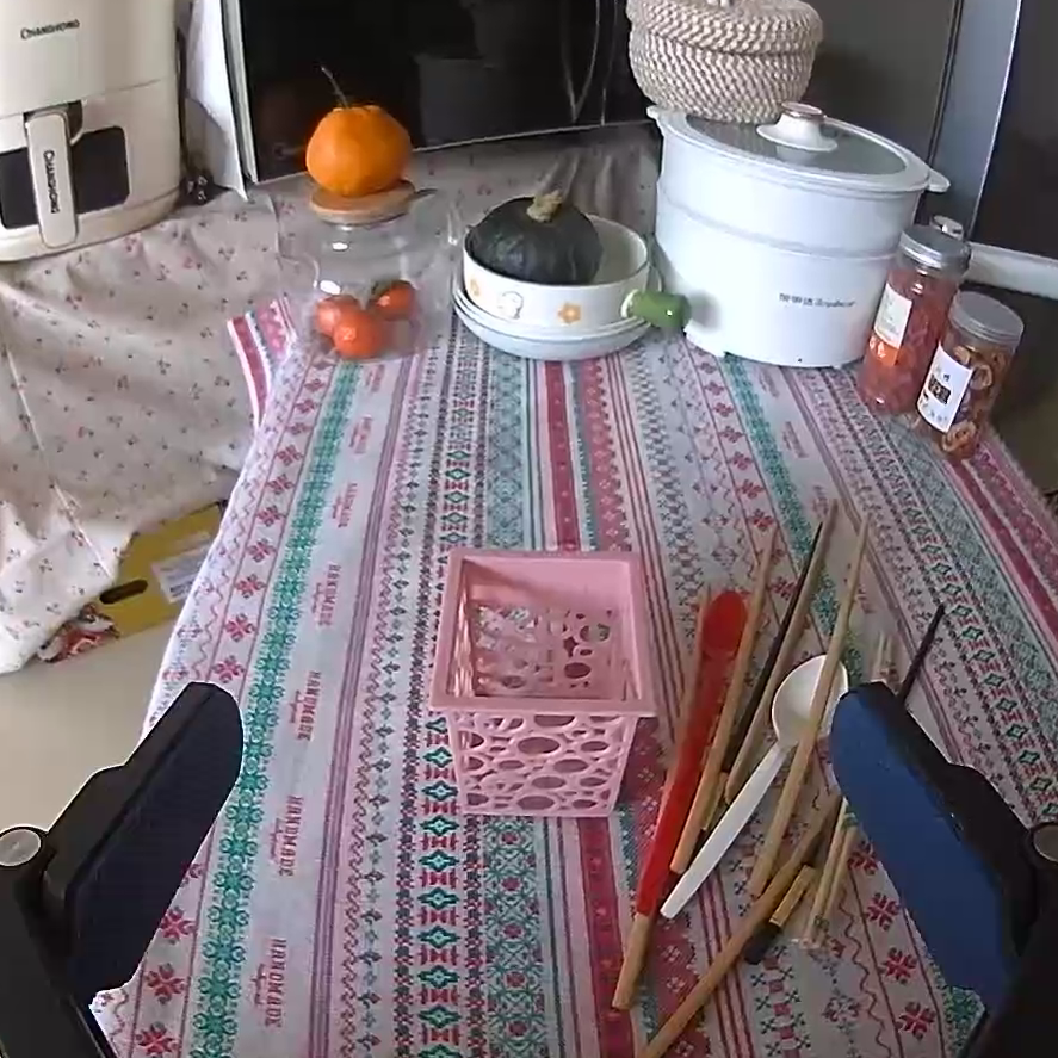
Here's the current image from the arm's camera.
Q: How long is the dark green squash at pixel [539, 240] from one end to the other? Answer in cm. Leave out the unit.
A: 10.4
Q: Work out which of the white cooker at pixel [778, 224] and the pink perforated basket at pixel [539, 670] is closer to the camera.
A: pink perforated basket
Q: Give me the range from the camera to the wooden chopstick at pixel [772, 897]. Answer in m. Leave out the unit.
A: 0.268
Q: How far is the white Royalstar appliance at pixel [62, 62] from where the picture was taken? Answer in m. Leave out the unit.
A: 0.446
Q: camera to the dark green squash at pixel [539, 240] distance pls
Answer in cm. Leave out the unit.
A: 54.0
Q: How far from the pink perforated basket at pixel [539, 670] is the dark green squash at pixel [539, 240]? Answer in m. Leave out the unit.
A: 0.340
